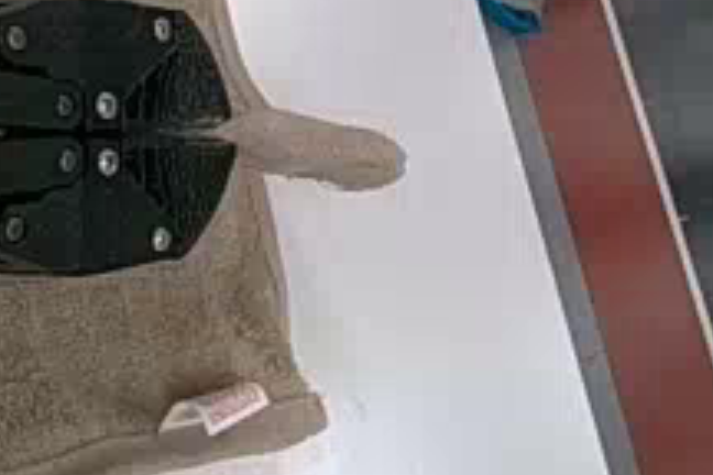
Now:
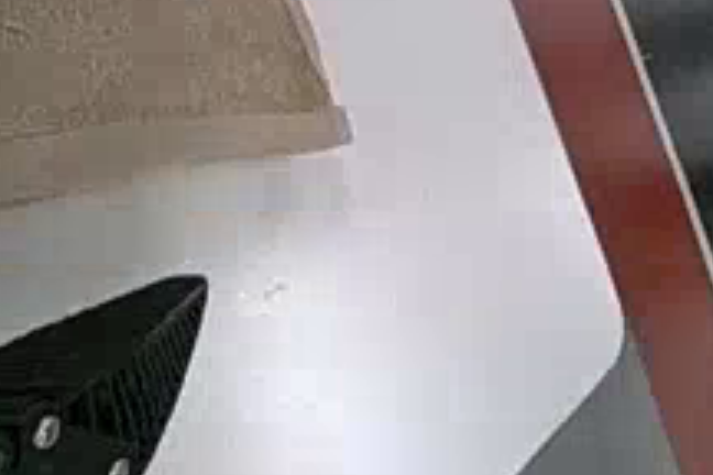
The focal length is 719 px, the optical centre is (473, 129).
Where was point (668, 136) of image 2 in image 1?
[701, 300]
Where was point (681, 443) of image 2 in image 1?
out of view
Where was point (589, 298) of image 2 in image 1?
out of view
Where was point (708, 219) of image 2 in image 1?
out of view
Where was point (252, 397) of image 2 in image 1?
out of view
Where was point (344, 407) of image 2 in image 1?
out of view
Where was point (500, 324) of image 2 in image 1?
out of view
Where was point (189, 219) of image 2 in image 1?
out of view
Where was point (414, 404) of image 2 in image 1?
out of view
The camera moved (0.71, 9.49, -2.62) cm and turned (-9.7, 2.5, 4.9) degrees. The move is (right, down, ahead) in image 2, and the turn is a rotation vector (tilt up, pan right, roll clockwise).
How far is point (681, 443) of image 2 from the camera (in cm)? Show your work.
In image 1: out of view, so can't triangulate
Depth ≈ 229.7 cm
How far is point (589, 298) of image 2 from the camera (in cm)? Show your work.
In image 1: out of view, so can't triangulate
Depth ≈ 47.7 cm
